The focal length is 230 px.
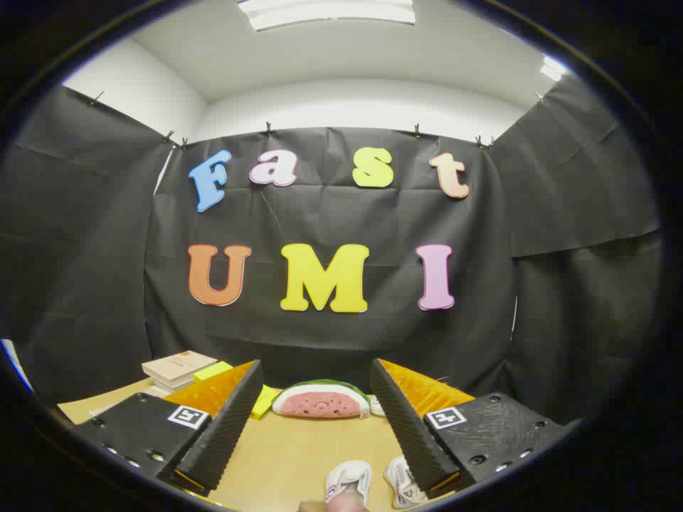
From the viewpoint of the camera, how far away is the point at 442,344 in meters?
0.851

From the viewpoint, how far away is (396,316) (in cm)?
88.1

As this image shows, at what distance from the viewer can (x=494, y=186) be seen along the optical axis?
37.18 inches

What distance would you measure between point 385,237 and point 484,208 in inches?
21.38

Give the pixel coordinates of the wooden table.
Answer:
[291,454]

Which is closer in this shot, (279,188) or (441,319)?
(441,319)

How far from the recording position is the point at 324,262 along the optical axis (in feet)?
3.062

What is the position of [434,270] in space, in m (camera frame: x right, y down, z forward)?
(0.390, 0.068, 0.906)

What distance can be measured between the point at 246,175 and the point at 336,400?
1164mm

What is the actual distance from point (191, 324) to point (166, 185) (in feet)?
2.958

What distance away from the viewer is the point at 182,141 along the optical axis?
1096mm

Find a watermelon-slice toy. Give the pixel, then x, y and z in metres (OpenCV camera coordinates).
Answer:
(320, 400), at (-0.052, 0.477, 0.535)

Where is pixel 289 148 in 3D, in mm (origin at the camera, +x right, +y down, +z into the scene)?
(-259, -644, 1055)

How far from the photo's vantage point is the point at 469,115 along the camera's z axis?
3.809ft

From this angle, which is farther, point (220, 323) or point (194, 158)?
point (194, 158)

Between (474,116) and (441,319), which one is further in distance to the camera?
(474,116)

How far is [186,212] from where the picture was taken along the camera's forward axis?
984 mm

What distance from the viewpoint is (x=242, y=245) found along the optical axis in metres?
0.953

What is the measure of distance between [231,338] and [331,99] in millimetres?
1797
